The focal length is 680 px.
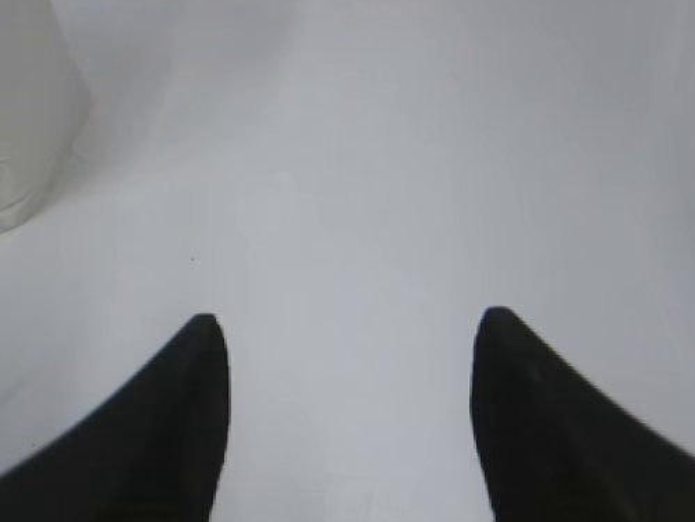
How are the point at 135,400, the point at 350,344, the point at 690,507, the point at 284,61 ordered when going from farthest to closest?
the point at 284,61, the point at 350,344, the point at 135,400, the point at 690,507

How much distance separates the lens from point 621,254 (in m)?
0.394

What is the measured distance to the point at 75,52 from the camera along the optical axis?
0.504 m

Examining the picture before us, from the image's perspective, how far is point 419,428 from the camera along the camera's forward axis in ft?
1.128

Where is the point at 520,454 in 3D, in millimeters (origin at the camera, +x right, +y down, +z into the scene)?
(24, 27, 96)

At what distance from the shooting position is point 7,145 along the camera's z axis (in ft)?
1.228

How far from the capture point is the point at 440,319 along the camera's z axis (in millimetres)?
375

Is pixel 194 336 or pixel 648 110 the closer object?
pixel 194 336

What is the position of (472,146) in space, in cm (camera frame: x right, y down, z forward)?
(8.2, -7.5, 44.1)

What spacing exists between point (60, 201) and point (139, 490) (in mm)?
390

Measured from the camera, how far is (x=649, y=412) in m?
0.344

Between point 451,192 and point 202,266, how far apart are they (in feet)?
0.517

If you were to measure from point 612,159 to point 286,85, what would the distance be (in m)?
0.225

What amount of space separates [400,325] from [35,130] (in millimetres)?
239

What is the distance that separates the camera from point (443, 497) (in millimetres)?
326

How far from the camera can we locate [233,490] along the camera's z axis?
0.332m

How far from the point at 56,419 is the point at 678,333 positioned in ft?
1.067

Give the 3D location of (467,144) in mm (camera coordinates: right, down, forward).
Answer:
(79, -77, 443)

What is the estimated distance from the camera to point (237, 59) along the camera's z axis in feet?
1.622

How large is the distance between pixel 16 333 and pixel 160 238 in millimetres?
92

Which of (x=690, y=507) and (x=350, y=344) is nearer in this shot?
(x=690, y=507)

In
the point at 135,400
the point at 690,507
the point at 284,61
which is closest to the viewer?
the point at 690,507

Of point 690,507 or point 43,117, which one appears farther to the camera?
point 43,117
